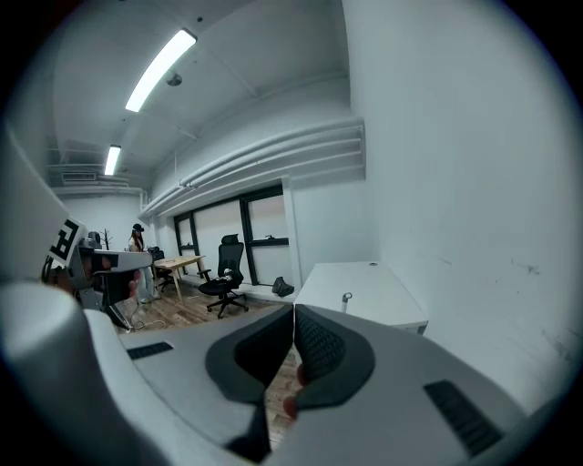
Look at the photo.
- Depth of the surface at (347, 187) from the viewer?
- ~1.57 m
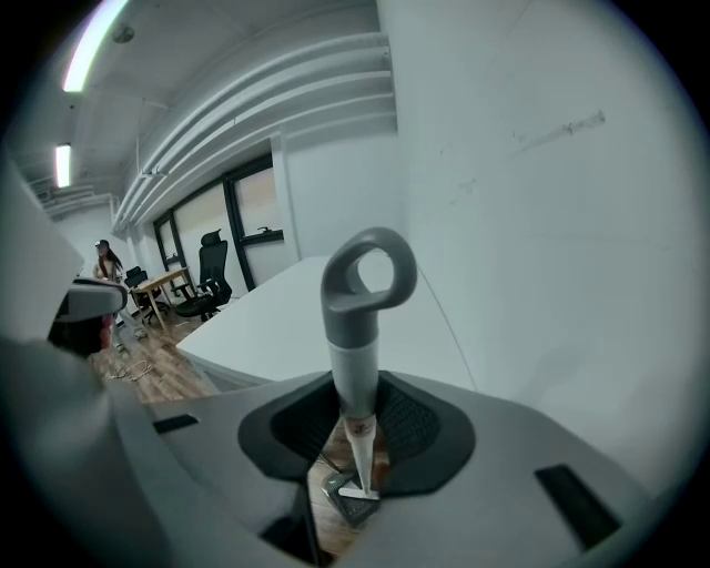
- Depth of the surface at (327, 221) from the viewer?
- ~1.38 m
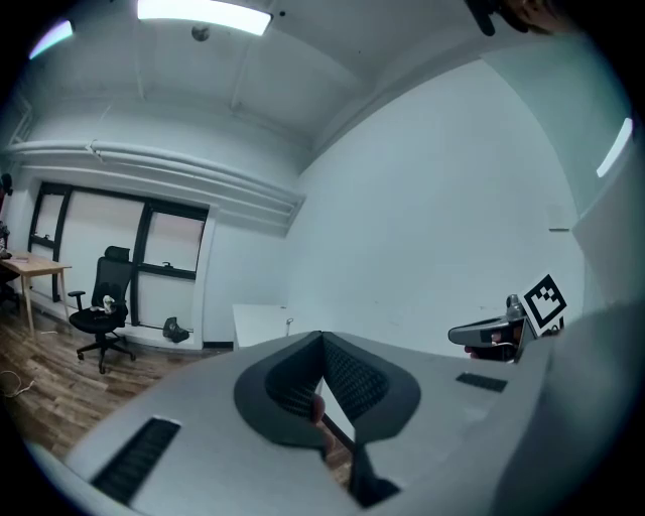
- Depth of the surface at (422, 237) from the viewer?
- ~0.64 m
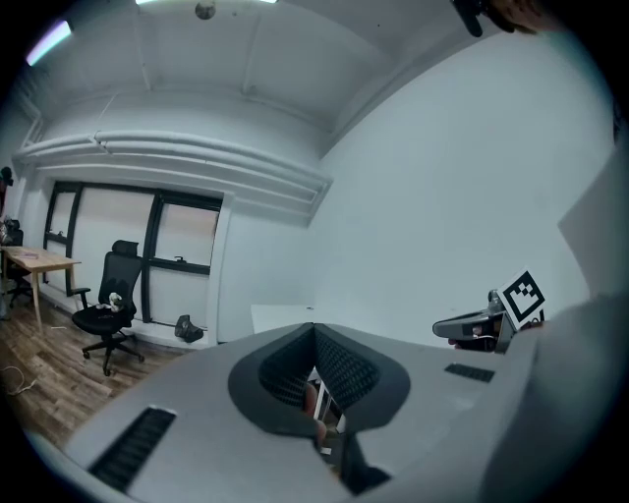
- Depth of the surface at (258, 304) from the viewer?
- ~1.67 m
